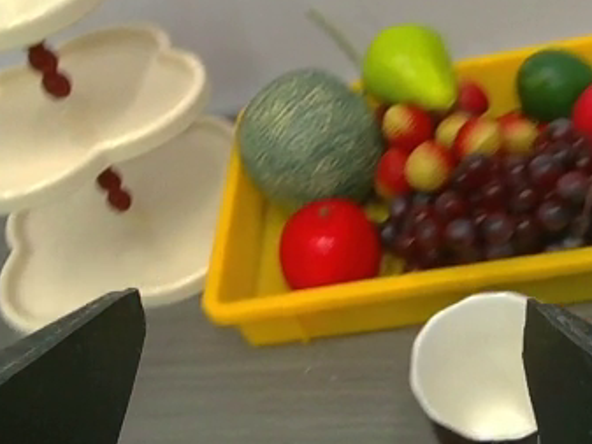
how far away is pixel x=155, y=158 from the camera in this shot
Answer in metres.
0.701
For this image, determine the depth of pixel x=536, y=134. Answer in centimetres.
51.4
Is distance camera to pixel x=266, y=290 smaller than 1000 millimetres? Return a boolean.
true
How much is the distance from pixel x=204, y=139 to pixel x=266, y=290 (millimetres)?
212
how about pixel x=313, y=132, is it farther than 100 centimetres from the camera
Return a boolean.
false
